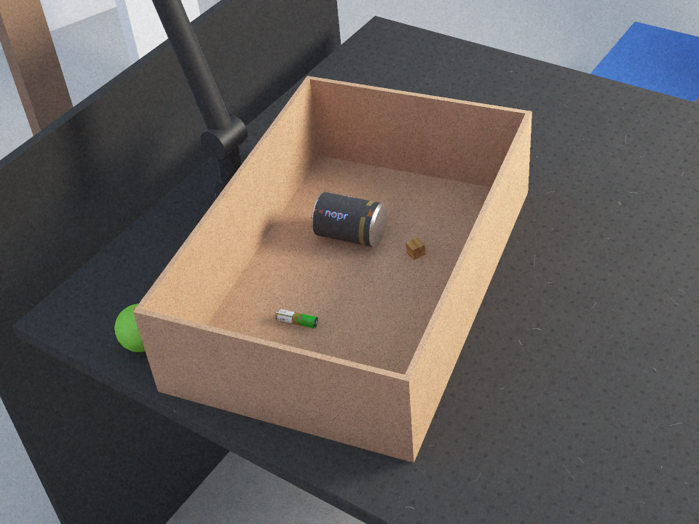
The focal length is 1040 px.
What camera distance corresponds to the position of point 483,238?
5.040 ft

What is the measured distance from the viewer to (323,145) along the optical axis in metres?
1.903

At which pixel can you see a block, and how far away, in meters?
(415, 248), 1.687 meters

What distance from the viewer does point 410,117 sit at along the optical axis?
1784mm

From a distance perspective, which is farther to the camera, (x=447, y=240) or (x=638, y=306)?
(x=447, y=240)

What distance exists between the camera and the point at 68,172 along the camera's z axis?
1.812 metres

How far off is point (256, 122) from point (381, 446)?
2.729 feet

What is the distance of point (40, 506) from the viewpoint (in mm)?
2545

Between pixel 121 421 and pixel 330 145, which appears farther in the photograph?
pixel 121 421

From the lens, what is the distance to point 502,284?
1.647 m

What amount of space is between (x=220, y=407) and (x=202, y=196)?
497mm

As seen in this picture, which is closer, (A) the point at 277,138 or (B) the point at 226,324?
(B) the point at 226,324

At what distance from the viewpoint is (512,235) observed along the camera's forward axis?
5.675 ft

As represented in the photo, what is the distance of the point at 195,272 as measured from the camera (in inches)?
61.27

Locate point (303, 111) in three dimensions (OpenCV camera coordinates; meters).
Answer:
(-0.079, -0.262, 1.817)

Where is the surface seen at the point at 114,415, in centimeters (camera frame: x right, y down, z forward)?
(-48.7, 31.8, 216.3)

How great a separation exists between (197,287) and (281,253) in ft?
0.680

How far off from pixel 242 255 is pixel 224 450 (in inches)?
40.52
